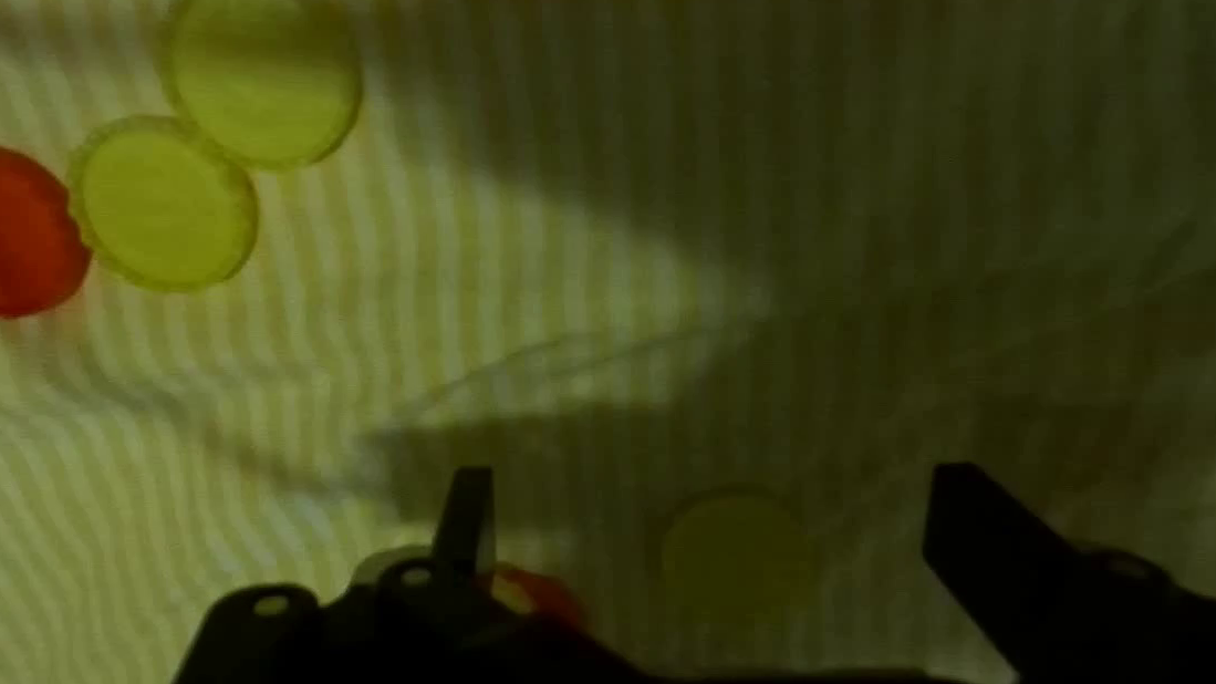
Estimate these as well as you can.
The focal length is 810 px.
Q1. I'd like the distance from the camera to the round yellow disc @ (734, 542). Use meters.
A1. The round yellow disc @ (734, 542) sits 0.176 meters from the camera.

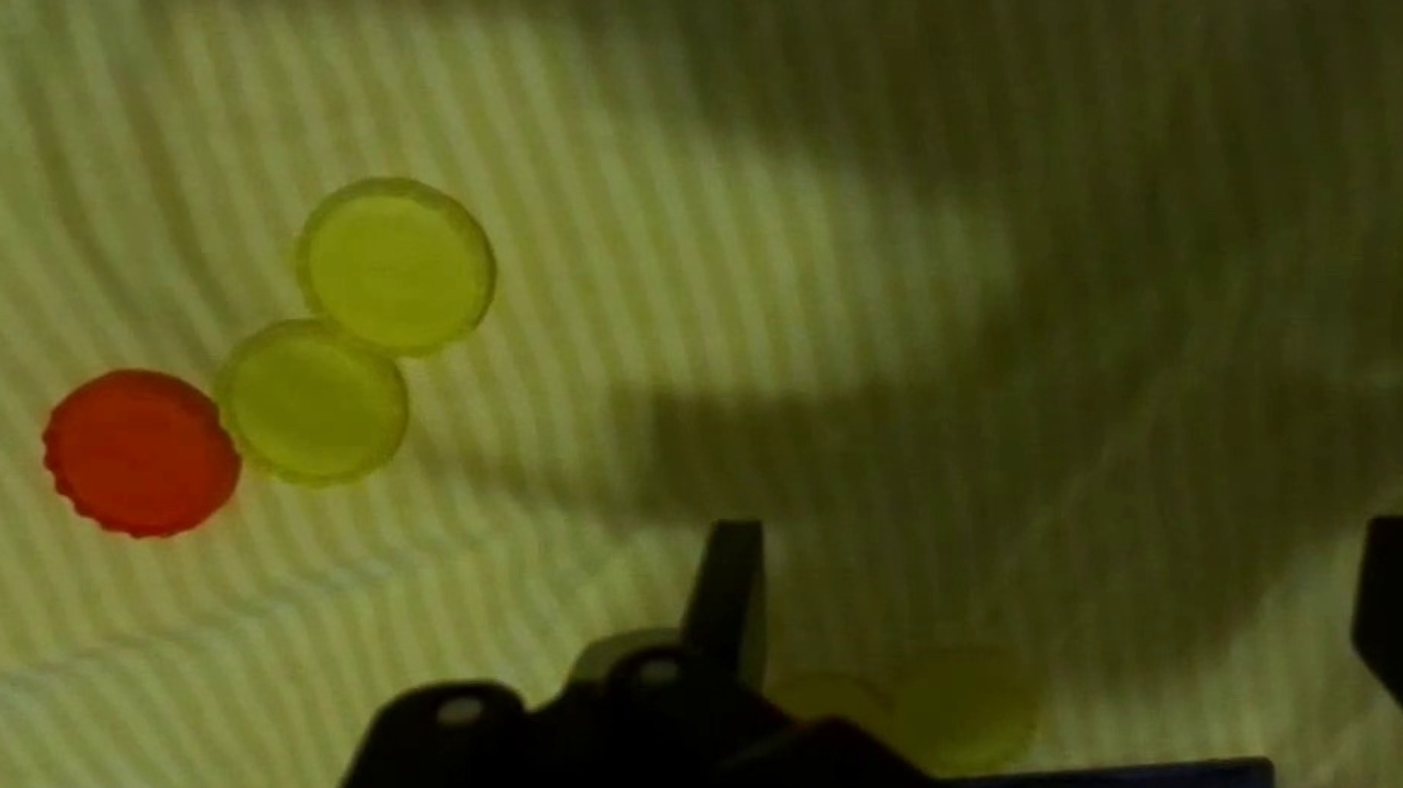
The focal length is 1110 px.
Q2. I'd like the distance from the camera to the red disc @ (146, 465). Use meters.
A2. The red disc @ (146, 465) sits 0.212 meters from the camera.

